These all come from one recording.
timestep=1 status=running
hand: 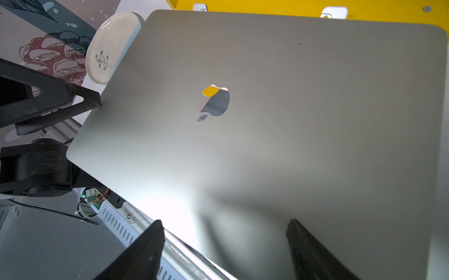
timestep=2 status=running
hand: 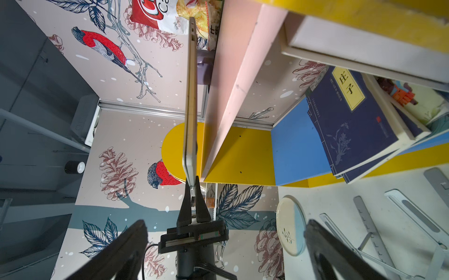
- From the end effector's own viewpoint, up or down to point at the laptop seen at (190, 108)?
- Up
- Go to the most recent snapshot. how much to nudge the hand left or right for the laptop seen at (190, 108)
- Left 3.7 centimetres
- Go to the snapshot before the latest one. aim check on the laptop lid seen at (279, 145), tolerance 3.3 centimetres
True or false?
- False
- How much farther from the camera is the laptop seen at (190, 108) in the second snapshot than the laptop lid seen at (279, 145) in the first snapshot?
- 4.3 centimetres
